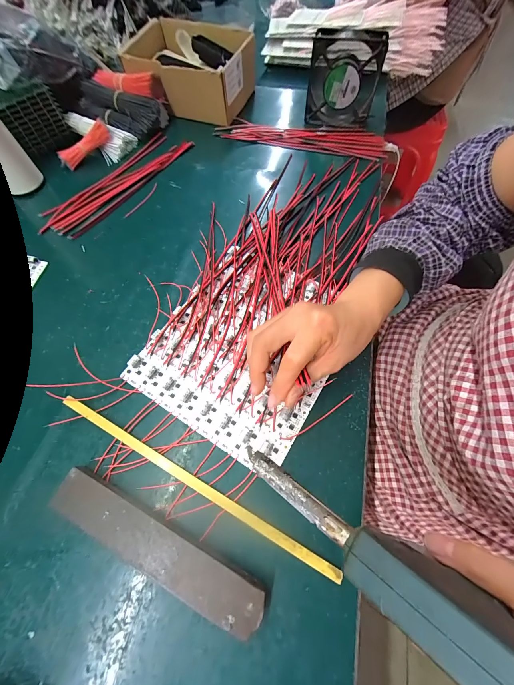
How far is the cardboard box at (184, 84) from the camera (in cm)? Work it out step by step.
Opposite edges: (120, 59), (255, 59)
Real span ≈ 27.6 cm
Span in the image = 255 - 120 = 135 px
Focal length ≈ 260 px
Depth = focal length · real span / span in the image = 260 · 27.6 / 135 = 53.2 cm
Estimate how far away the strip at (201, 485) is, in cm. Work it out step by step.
Opposite edges: (66, 399), (343, 580)
Real span ≈ 31.6 cm
Span in the image = √((343 - 66)² + (580 - 399)²) = 331 px
Depth = focal length · real span / span in the image = 260 · 31.6 / 331 = 24.8 cm
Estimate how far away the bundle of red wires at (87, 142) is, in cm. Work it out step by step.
Opposite edges: (62, 164), (106, 126)
Real span ≈ 10.2 cm
Span in the image = √((106 - 62)² + (164 - 126)²) = 58 px
Depth = focal length · real span / span in the image = 260 · 10.2 / 58 = 45.7 cm
